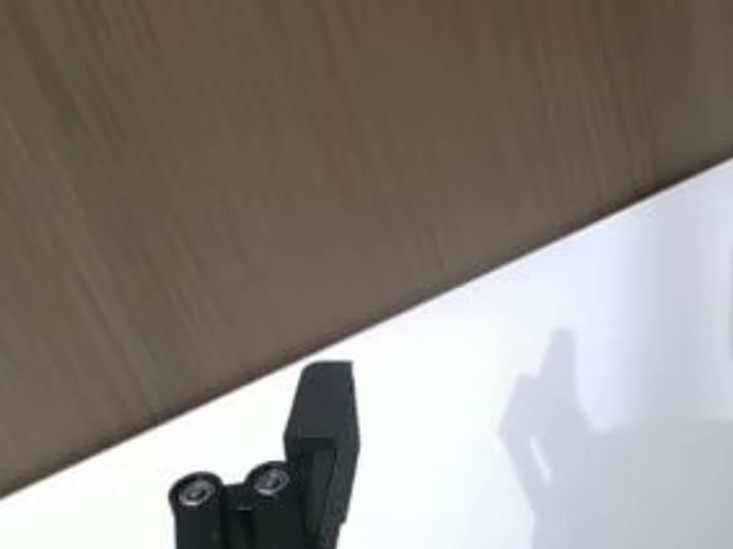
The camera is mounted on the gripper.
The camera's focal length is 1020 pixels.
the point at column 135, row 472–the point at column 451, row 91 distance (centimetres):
18
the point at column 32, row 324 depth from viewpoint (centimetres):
37
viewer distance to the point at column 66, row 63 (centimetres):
33
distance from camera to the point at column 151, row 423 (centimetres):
41
